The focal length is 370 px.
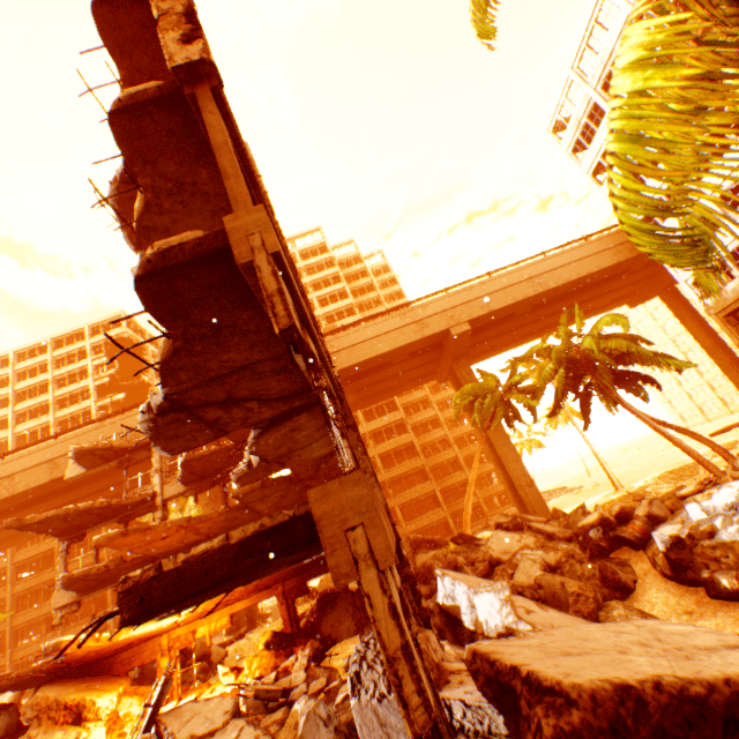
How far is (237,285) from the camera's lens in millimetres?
4398

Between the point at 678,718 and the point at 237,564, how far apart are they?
143 inches

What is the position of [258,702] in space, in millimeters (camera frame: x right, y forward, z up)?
(-2808, 9312, -8396)

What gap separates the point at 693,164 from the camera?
3.22 metres

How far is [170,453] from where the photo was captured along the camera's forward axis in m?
7.84

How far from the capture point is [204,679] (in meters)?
16.1

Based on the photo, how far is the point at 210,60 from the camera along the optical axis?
15.9 feet

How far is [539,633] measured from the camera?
443cm

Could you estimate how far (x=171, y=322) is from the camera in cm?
446

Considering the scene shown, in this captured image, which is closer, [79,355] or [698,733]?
[698,733]

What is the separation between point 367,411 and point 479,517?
66.7 ft

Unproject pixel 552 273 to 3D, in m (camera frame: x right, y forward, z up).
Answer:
(15.46, 31.20, 8.14)

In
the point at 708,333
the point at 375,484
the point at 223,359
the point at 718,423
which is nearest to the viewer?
the point at 223,359

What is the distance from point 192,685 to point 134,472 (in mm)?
22053

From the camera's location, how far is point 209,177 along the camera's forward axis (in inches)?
240

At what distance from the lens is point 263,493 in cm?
1519

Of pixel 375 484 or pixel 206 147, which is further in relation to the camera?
pixel 375 484

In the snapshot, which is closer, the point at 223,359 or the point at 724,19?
the point at 724,19

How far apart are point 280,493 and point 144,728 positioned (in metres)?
8.44

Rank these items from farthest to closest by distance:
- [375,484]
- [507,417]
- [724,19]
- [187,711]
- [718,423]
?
[718,423]
[507,417]
[187,711]
[375,484]
[724,19]

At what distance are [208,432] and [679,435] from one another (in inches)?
2998

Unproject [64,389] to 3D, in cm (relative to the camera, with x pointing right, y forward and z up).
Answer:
(-3877, 4691, -257)

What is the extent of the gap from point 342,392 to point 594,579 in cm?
887
